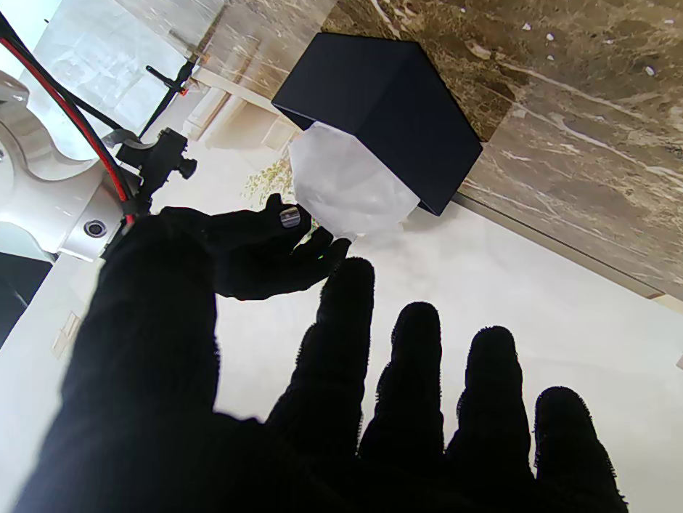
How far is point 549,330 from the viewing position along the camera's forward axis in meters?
0.53

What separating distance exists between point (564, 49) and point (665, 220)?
168 millimetres

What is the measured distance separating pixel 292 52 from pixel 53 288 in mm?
1052

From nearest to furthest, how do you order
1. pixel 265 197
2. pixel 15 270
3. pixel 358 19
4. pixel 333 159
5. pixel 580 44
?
1. pixel 580 44
2. pixel 358 19
3. pixel 333 159
4. pixel 265 197
5. pixel 15 270

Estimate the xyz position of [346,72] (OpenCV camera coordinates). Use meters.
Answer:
(0.005, -0.137, 0.298)

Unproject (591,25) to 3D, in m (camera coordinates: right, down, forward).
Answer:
(0.108, -0.100, 0.163)

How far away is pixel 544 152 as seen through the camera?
0.958ft

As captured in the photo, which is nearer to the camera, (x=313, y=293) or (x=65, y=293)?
(x=313, y=293)

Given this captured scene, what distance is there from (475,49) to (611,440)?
492mm

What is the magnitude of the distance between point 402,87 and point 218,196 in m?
0.75

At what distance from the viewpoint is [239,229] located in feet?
1.04

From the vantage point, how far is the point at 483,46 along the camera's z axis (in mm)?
223

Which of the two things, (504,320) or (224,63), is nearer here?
(504,320)

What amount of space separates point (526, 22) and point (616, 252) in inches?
11.82

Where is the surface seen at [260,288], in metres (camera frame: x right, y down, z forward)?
(-0.070, 0.028, 0.353)

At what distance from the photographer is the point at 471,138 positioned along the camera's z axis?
33.7 cm

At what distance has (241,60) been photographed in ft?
2.04

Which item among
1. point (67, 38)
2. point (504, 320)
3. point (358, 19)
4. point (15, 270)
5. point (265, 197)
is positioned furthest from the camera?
point (15, 270)

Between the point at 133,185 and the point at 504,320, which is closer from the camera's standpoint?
the point at 133,185

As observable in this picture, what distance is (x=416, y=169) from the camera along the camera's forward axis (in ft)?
1.03

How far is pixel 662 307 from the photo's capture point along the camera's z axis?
18.68 inches

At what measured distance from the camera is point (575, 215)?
0.36 m

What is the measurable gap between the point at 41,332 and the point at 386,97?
1196 millimetres
